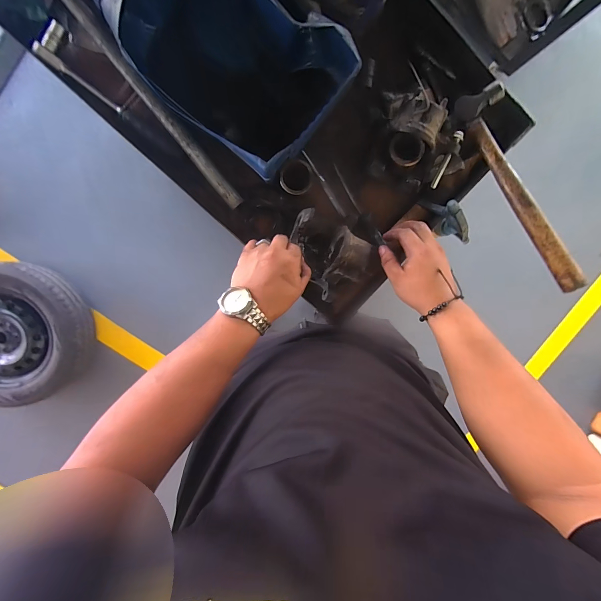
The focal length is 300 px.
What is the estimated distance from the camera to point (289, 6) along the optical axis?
0.386m

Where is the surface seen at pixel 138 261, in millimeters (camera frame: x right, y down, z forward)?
(-727, -173, 1350)

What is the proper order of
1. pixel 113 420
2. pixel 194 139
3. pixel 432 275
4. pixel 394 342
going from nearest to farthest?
1. pixel 113 420
2. pixel 432 275
3. pixel 194 139
4. pixel 394 342

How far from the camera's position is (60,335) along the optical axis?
1145 mm

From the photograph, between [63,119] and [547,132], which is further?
[547,132]

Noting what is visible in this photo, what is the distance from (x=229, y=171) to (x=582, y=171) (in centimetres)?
163.5

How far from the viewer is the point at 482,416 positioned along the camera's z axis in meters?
0.345

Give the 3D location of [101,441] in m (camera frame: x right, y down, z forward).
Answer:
(-0.183, 0.130, 0.277)

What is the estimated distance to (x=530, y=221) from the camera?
44.8cm

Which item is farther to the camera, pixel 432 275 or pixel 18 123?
pixel 18 123

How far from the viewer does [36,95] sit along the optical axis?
111.1cm

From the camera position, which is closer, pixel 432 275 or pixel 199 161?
pixel 432 275

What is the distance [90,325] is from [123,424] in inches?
45.49

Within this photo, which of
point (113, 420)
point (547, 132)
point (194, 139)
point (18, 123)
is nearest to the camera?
point (113, 420)

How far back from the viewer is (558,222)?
4.912 ft

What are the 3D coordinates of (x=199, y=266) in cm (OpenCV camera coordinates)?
(-50.2, -16.7, 149.1)

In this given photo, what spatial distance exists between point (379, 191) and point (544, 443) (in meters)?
0.406

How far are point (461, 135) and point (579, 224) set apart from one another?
4.771 feet

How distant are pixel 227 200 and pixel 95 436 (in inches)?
13.77

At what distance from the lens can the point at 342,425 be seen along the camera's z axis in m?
0.251

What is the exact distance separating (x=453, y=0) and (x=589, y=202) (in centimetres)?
102.7

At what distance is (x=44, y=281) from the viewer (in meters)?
1.098

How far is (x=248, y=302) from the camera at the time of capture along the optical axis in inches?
14.07
